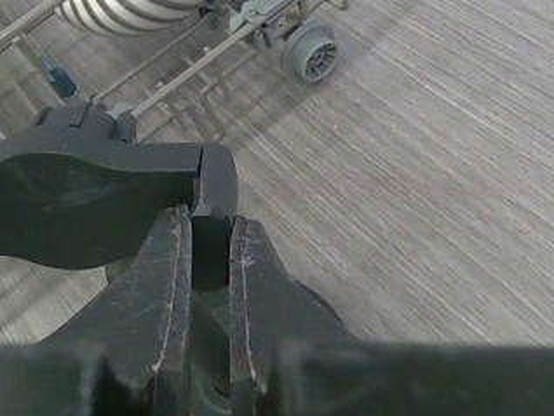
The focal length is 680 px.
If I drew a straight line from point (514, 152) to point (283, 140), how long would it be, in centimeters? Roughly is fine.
12 cm.
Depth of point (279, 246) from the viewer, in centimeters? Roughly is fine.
36 cm.
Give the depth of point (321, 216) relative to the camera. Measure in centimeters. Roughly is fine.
37 cm.
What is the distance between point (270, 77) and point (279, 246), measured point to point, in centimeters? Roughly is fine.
11 cm.
